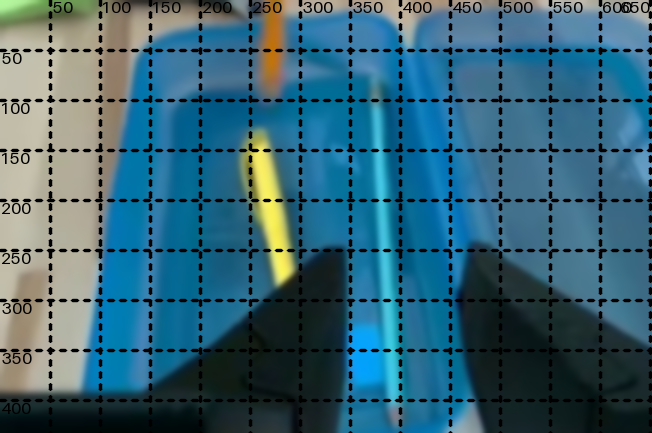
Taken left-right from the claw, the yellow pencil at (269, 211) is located 5 cm left.
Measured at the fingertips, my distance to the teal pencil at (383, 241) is 17 cm.
